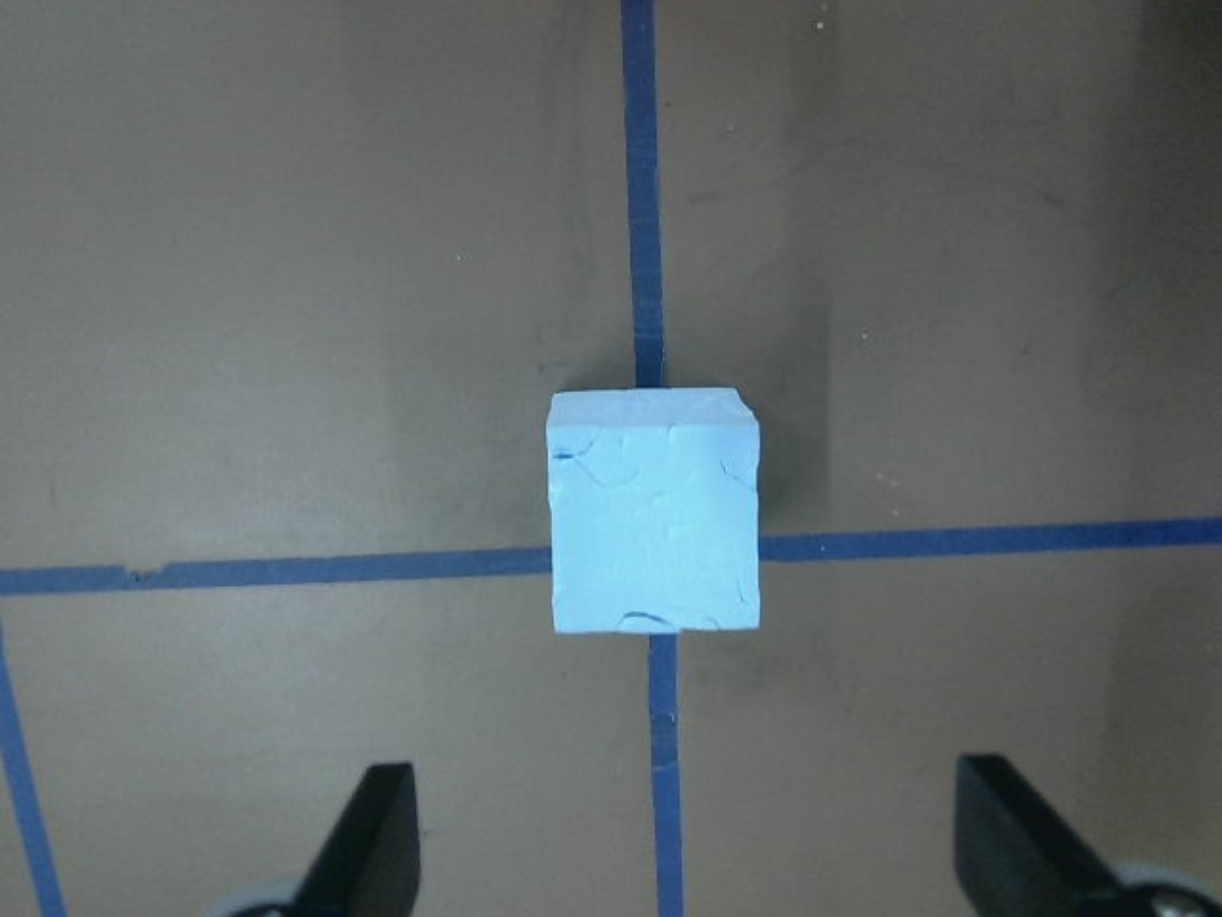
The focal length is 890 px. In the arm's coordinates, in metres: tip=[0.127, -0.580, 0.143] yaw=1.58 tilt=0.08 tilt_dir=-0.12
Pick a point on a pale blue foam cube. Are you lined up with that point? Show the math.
Pale blue foam cube: at (652, 467)
Going straight down, the gripper lands at: (660, 601)
Gap right in the image ≈ -0.002 m
Gap up in the image ≈ 0.039 m
Image right, in the arm's axes = (cos(yaw), sin(yaw)) = (cos(1.58), sin(1.58)) = (-0.009, 1.000)
Image up, in the arm's axes = (-sin(yaw), cos(yaw)) = (-1.000, -0.009)
Move = gap right × image right + gap up × image up = -0.002 × (-0.009, 1.000) + 0.039 × (-1.000, -0.009) = (-0.039, -0.002) m
Target = tip + move = (0.127, -0.580) + (-0.039, -0.002) = (0.088, -0.582) m
Length of the move = √((-0.039)² + (-0.002)²) = 0.039 m
Lined up (within 0.02 m)? 0.039 ≥ 0.02, so no
